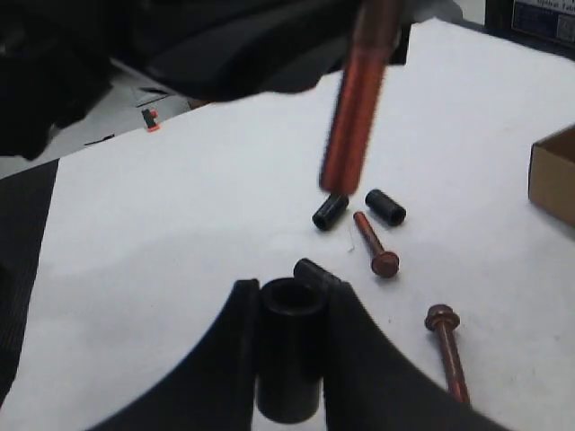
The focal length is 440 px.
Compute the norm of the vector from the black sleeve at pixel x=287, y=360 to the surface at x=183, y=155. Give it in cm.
45.2cm
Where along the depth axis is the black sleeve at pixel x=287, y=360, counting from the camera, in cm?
10.5cm
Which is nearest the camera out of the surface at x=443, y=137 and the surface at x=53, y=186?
the surface at x=443, y=137
